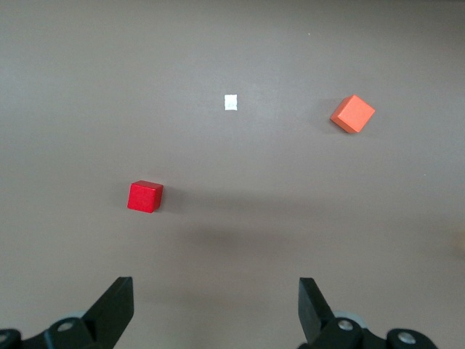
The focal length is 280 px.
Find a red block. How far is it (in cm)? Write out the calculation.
Position in the image: (144, 196)
Edges: (128, 193), (161, 199)
Span in pixels = √((161 − 128)² + (199 − 193)²) = 34 px
Real span ≈ 6.4 cm
Depth = focal length × real span / span in pixels = 280 × 6.4 / 34 = 52.7 cm
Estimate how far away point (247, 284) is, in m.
0.605
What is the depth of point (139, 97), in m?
0.556
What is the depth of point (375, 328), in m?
0.608
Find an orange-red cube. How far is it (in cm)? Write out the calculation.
Position in the image: (353, 115)
Edges: (342, 128), (363, 100)
Span in pixels = √((363 − 342)² + (128 − 100)²) = 35 px
Real span ≈ 5.9 cm
Depth = focal length × real span / span in pixels = 280 × 5.9 / 35 = 47.2 cm
